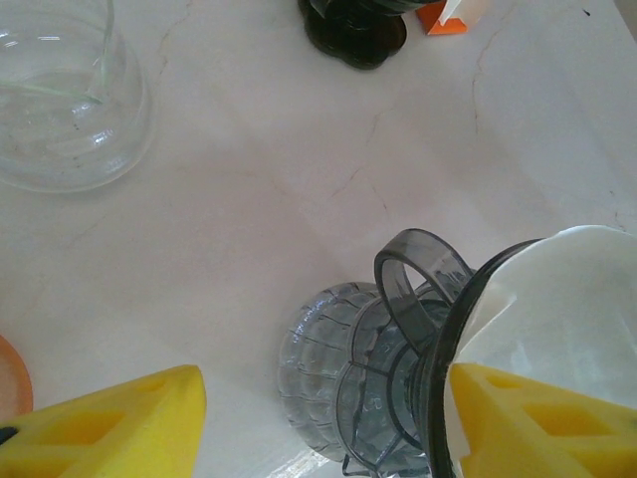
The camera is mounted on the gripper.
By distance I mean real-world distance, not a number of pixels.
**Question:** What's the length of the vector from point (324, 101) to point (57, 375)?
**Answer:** about 25.4 centimetres

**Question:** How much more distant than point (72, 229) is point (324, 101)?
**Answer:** about 8.0 centimetres

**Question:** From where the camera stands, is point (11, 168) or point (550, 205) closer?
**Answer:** point (11, 168)

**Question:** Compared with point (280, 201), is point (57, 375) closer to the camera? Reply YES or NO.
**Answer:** YES

